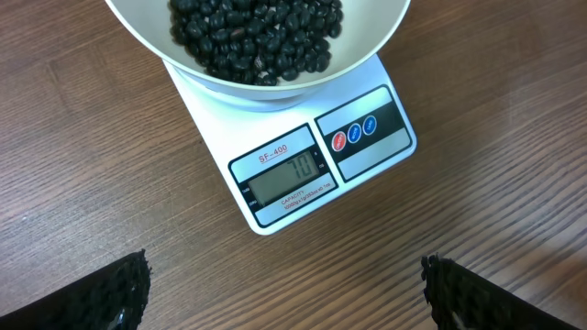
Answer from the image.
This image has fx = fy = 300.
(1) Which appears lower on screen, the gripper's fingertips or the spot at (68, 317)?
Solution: The spot at (68, 317).
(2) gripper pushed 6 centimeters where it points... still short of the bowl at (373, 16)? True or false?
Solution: True.
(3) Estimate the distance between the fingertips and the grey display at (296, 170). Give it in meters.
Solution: 0.133 meters.
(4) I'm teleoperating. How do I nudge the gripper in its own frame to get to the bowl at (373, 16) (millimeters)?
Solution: Right by 49 millimeters, up by 74 millimeters, forward by 132 millimeters.
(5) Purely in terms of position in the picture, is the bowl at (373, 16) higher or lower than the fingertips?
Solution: Higher.
